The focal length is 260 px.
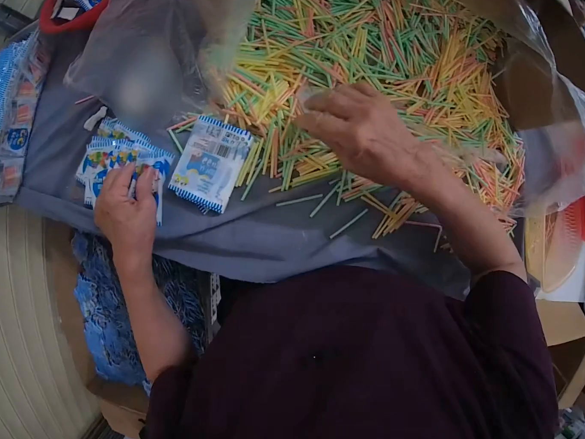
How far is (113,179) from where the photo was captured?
25.5 centimetres

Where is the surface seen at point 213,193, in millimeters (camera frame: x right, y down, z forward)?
(-98, -33, 317)

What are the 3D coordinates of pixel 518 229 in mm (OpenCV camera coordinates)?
(411, 12, 349)

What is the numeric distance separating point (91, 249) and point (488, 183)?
0.91 m

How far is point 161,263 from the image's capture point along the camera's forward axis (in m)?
0.51

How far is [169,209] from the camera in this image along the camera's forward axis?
0.34m

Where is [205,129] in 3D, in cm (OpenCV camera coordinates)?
(-11.0, -11.6, 31.3)

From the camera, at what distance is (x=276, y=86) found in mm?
300

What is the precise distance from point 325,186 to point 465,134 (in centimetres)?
23.9

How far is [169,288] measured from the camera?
0.52 meters

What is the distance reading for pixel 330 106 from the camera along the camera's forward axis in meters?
0.23

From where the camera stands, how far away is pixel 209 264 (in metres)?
0.36

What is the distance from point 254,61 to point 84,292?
739 mm

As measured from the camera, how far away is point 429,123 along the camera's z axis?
319 mm

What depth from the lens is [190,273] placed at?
50.8 cm

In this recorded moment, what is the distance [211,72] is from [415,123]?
10.85 inches

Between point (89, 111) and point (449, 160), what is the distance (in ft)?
1.88

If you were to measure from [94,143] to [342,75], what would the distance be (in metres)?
0.35
